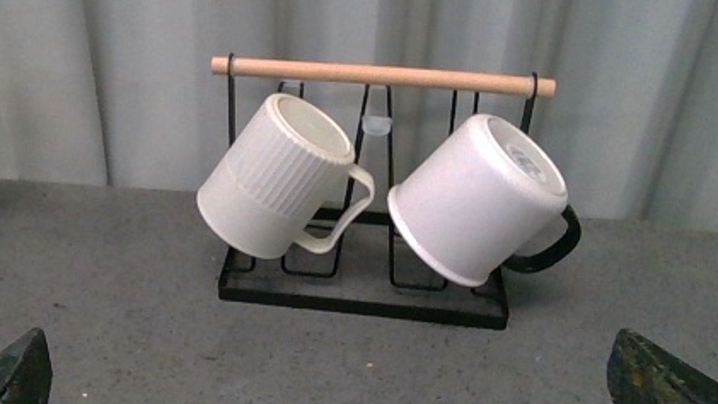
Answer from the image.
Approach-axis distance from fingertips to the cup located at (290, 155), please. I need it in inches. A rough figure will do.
13
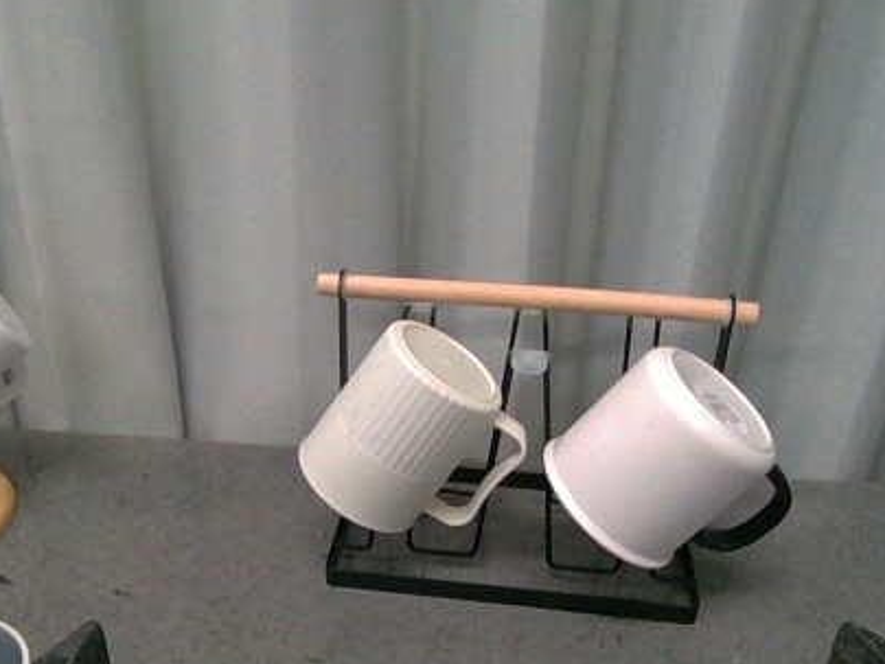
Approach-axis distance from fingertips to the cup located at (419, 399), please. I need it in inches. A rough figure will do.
13
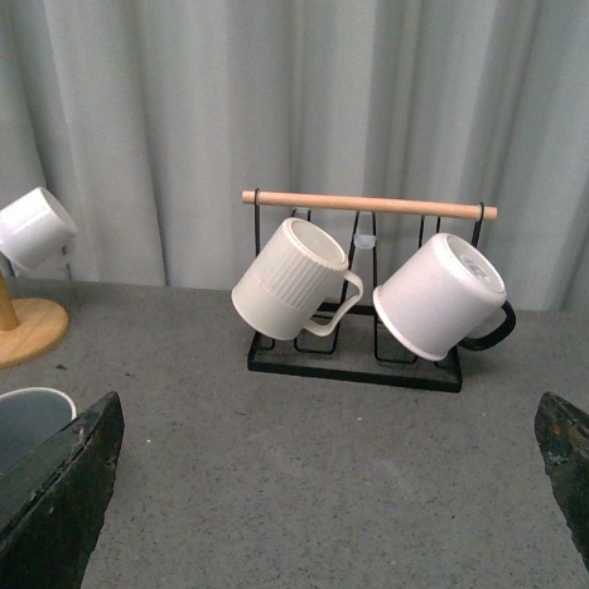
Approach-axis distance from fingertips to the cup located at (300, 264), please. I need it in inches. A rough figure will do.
13
